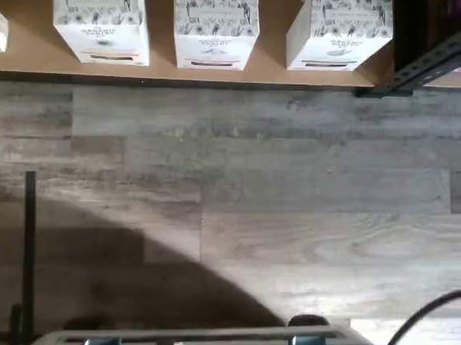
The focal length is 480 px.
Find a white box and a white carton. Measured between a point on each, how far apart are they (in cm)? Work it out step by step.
White box: pixel (100, 19), depth: about 67.3 cm
White carton: pixel (217, 29), depth: about 68.0 cm
Offset across the image: about 16.4 cm
Depth offset = 68.0 - 67.3 = 0.7 cm
Distance = sqrt(offset across the image^2 + depth offset^2) = sqrt(16.4^2 + 0.7^2) = 16.4 cm
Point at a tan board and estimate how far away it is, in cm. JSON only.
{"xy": [36, 49], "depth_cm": 84.4}
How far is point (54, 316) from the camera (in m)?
0.873
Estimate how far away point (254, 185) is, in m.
0.915
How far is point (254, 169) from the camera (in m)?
0.918
